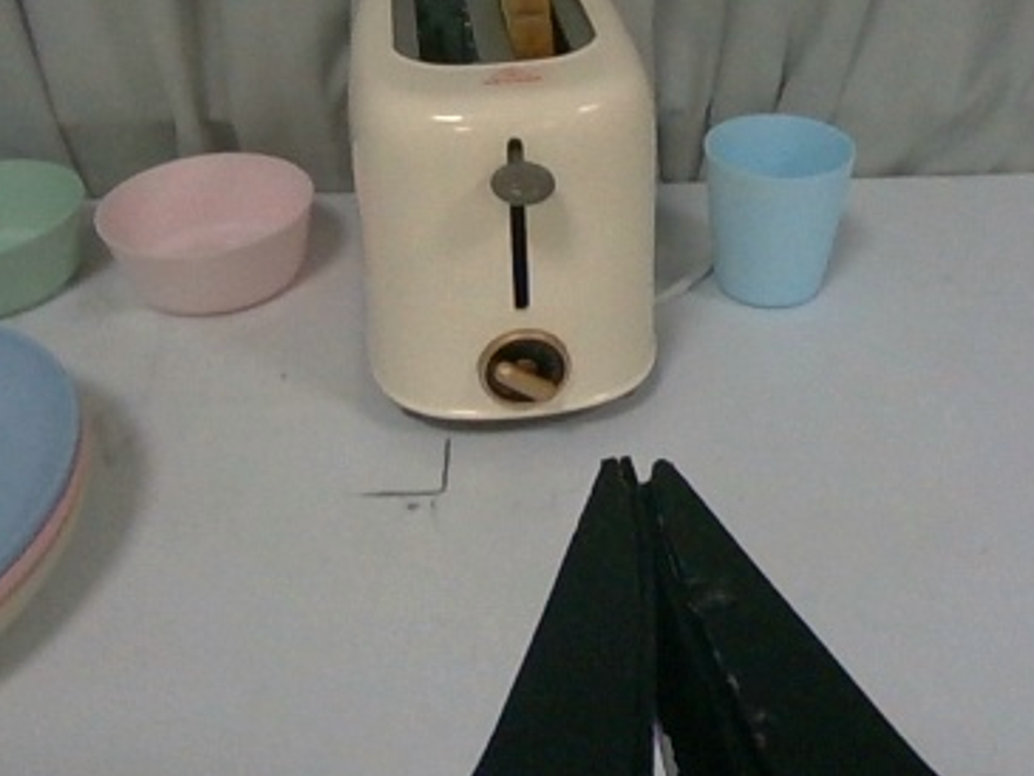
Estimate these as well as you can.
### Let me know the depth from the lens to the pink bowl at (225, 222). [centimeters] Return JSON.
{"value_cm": 67.4}

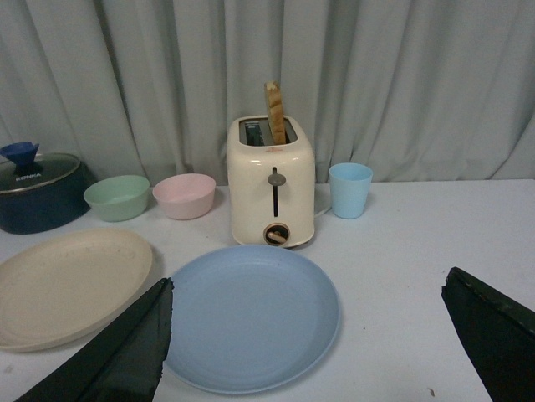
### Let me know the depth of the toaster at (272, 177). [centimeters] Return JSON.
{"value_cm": 44.9}

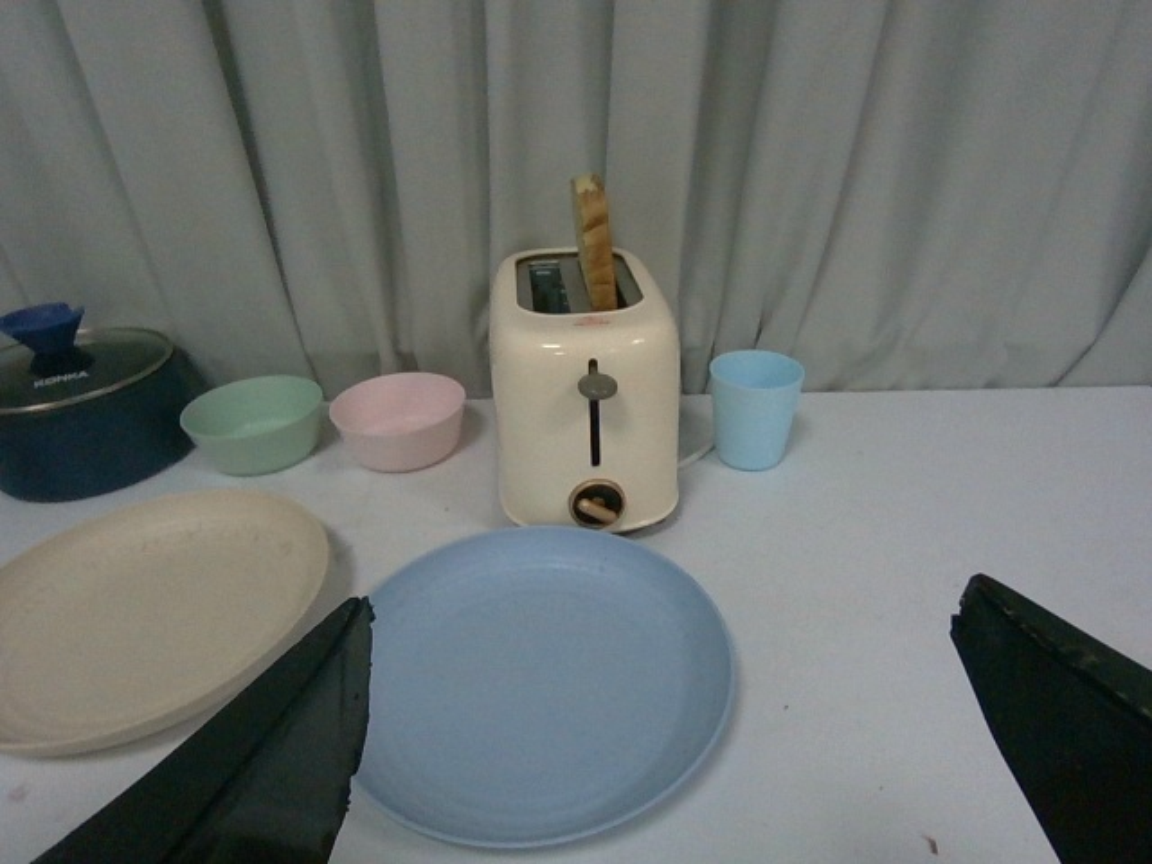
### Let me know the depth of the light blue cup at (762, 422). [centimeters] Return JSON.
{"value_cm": 58.3}

